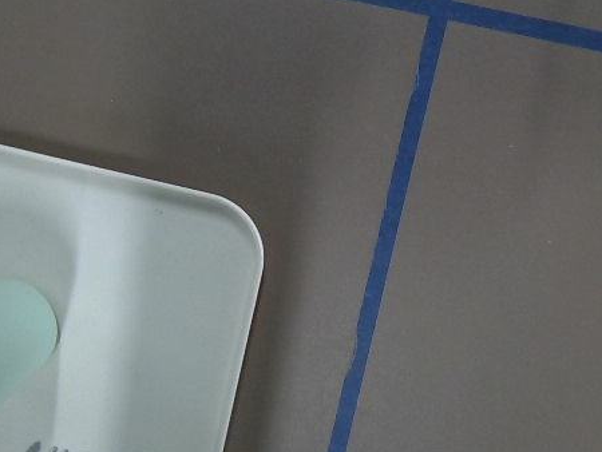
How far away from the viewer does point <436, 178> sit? 0.333 m
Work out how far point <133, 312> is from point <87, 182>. 0.078 m
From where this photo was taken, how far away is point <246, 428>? 0.360 m
